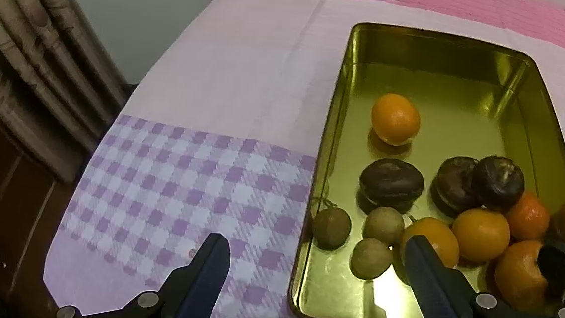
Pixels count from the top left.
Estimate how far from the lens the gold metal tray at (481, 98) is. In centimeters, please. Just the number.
25.3
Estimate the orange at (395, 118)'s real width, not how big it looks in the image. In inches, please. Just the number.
1.5
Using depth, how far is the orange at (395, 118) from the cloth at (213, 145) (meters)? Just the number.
0.147
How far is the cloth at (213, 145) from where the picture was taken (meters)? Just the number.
0.245
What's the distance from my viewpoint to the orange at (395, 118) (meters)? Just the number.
0.212
